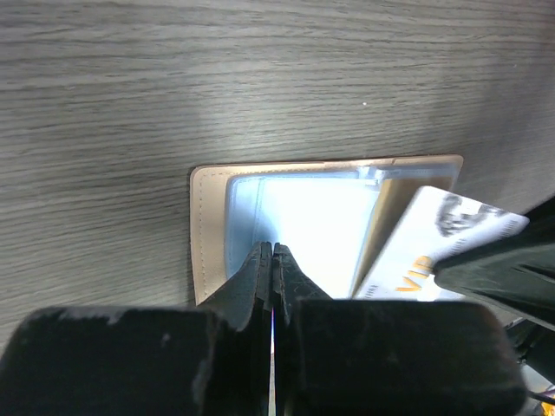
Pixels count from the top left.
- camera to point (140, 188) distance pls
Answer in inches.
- About 4.7 inches.
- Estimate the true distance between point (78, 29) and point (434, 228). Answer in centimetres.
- About 16.0 centimetres.
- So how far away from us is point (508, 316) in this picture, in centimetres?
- About 37.4 centimetres.
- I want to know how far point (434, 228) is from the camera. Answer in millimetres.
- About 165 millimetres.
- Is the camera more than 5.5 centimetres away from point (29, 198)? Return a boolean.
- True
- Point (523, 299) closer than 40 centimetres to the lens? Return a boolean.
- True
